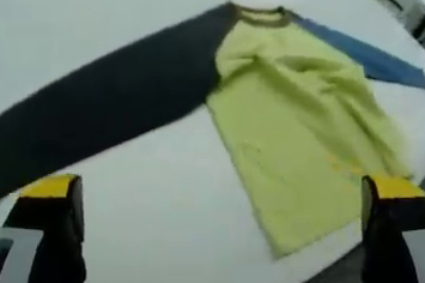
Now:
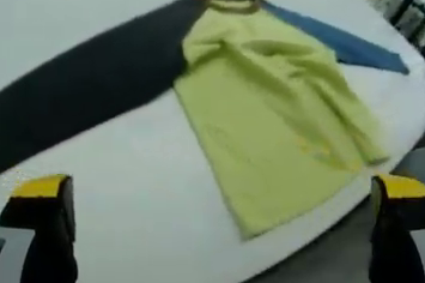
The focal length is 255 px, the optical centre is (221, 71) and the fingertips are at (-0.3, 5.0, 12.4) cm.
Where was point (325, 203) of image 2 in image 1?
[355, 221]
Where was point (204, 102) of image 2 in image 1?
[237, 118]
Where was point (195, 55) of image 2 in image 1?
[229, 70]
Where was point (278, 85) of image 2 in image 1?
[310, 101]
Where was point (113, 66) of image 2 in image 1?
[142, 78]
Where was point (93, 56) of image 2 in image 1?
[122, 67]
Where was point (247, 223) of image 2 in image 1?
[278, 242]
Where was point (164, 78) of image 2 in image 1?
[197, 93]
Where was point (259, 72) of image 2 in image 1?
[291, 88]
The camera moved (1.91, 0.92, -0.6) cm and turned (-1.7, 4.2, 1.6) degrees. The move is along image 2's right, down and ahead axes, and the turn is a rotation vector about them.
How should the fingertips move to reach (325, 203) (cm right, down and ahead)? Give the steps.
Same point in image 1: (355, 221)
Lens distortion: too large to triangulate
Depth by eye ≈ 24.1 cm
Right of the camera ≈ 11.6 cm
Down from the camera ≈ 14.8 cm
Offset = (right, down, depth) - fingertips = (11.6, 14.8, 24.1) - (-0.3, 5.0, 12.4) = (11.9, 9.8, 11.7) cm
Between the fingers? no
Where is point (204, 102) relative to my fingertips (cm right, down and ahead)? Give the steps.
Same point in image 1: (237, 118)
Lens distortion: too large to triangulate
Depth by eye ≈ 29.4 cm
Right of the camera = (x - centre x) · depth / focal length = (204 - 221) · 29.4 / 255 = -2.0 cm
Down from the camera = (y - centre y) · depth / focal length = (102 - 71) · 29.4 / 255 = 3.6 cm
Offset = (right, down, depth) - fingertips = (-2.0, 3.6, 29.4) - (-0.3, 5.0, 12.4) = (-1.7, -1.4, 17.0) cm
Between the fingers? no
